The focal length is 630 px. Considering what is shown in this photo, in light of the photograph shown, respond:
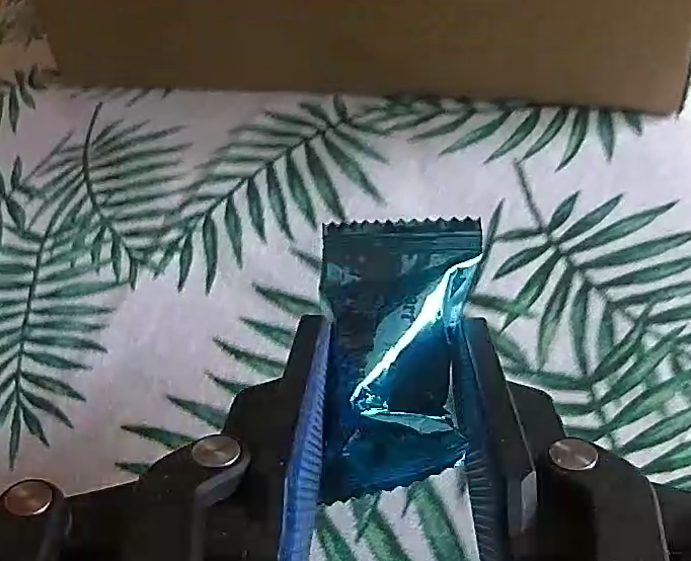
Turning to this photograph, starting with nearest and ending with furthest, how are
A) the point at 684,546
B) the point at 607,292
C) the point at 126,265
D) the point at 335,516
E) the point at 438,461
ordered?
the point at 684,546
the point at 438,461
the point at 335,516
the point at 607,292
the point at 126,265

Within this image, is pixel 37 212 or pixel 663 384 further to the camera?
pixel 37 212

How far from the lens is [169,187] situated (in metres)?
0.239

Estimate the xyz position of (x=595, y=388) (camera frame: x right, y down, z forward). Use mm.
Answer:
(67, 31, 160)

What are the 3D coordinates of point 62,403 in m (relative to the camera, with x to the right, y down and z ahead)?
(-0.090, 0.042, 0.182)

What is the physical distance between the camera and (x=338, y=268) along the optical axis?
129 mm

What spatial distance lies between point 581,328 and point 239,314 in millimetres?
103

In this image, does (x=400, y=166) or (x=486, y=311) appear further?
(x=400, y=166)

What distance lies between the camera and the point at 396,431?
10.6 cm

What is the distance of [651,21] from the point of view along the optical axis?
0.622 feet

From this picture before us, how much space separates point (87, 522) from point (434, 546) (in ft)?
0.302

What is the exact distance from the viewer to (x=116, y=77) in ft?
0.946

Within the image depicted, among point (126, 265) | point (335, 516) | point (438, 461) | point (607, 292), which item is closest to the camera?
point (438, 461)

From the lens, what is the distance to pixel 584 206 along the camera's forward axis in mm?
200

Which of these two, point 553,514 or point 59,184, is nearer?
point 553,514

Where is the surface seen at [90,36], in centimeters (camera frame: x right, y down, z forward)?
(-12.7, -11.4, 27.1)

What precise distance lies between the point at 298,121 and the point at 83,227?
99mm

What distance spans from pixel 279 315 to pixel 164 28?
14.8cm

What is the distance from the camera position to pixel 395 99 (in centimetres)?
25.3

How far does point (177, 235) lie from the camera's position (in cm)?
22.1

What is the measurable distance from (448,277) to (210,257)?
11.2 cm

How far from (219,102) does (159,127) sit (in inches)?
1.17

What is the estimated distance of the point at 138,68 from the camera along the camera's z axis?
279mm
